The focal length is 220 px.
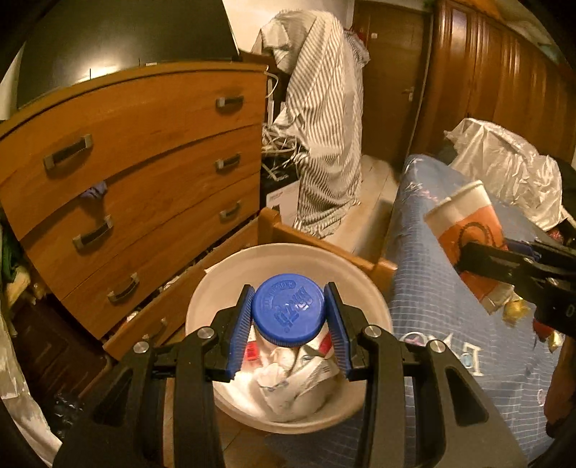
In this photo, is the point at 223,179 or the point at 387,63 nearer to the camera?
the point at 223,179

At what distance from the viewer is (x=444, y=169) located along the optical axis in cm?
92.8

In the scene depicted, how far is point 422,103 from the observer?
1528mm

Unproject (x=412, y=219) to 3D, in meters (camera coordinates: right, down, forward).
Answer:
(0.302, -0.051, 0.485)

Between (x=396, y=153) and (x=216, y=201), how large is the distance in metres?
2.317

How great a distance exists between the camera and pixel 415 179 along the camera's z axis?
70.0 cm

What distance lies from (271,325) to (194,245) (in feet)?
2.019

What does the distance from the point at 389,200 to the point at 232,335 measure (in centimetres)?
180.5

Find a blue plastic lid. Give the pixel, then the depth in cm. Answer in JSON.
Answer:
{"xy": [288, 310], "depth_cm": 9.8}

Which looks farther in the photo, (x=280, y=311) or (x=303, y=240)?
(x=303, y=240)

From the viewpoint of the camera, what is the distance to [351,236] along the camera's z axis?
3.999ft

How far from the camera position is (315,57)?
88.5cm

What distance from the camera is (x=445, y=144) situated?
1.371 m

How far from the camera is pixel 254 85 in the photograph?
543mm

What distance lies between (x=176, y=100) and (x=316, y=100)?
0.841 meters

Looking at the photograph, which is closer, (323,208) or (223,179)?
(223,179)

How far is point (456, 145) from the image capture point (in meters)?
1.138

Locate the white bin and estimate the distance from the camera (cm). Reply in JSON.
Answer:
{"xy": [346, 266], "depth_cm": 29.8}

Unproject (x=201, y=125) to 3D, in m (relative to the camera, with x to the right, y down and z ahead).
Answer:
(-0.220, -0.286, 0.468)
